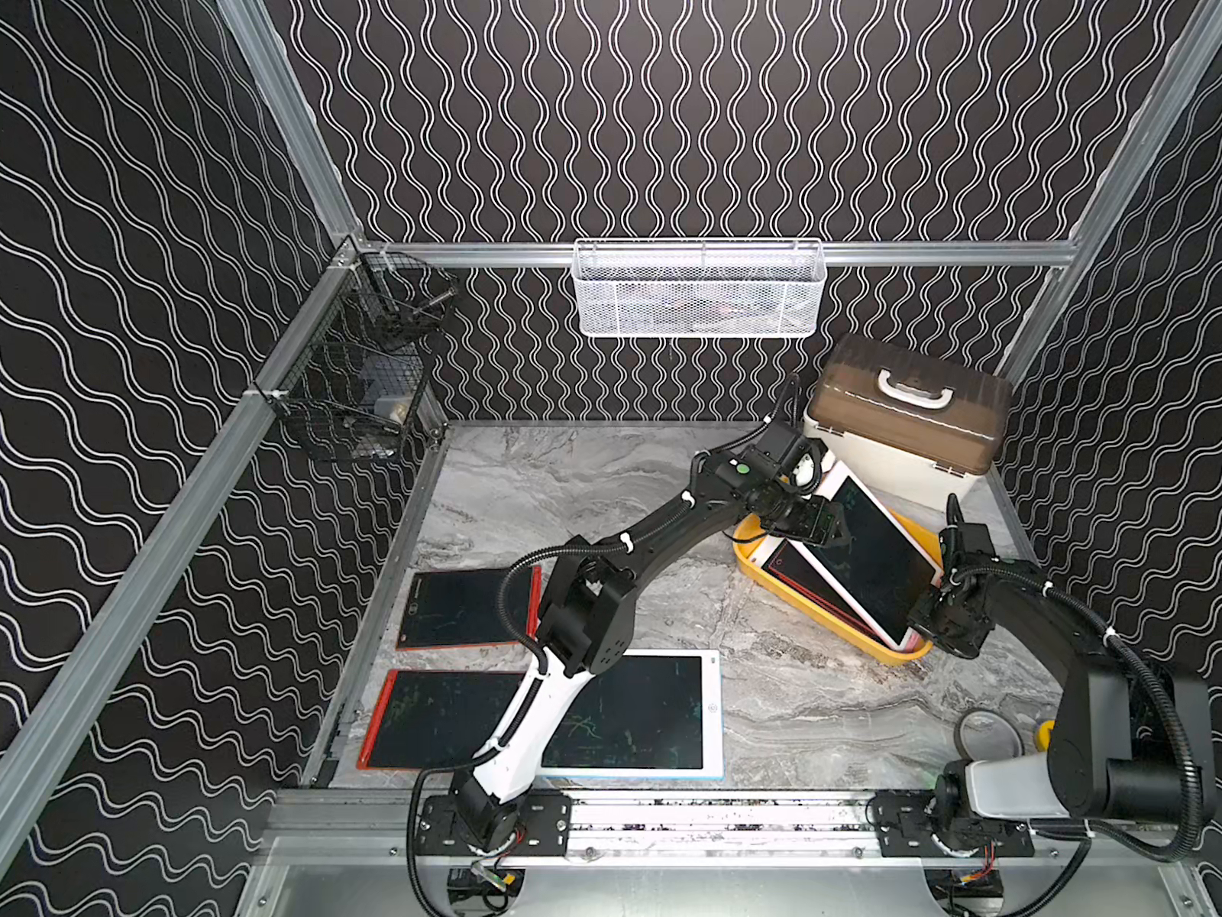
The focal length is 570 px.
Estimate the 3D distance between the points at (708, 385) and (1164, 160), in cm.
77.5
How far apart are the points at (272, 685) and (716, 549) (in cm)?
68.6
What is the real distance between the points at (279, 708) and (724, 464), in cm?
68.8
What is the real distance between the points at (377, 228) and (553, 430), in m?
0.468
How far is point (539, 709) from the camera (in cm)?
61.4
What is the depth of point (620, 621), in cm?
54.9
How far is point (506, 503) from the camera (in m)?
1.099
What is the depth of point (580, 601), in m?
0.603
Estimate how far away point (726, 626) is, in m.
0.941
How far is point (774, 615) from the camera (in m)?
0.955
